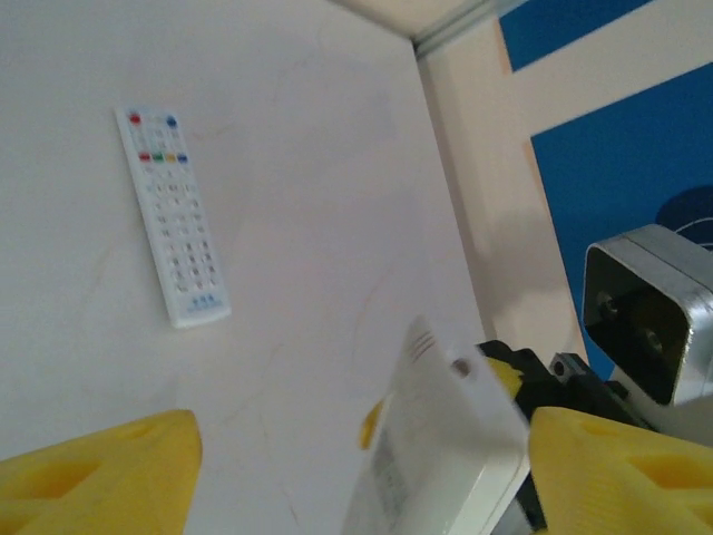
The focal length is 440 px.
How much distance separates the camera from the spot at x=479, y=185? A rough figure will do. 31 inches
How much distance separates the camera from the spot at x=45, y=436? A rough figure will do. 11 inches
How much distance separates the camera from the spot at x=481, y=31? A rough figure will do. 29 inches
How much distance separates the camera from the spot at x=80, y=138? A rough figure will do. 13 inches
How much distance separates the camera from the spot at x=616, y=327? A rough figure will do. 6 inches
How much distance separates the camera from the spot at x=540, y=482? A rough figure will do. 3 inches
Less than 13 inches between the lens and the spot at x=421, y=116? no
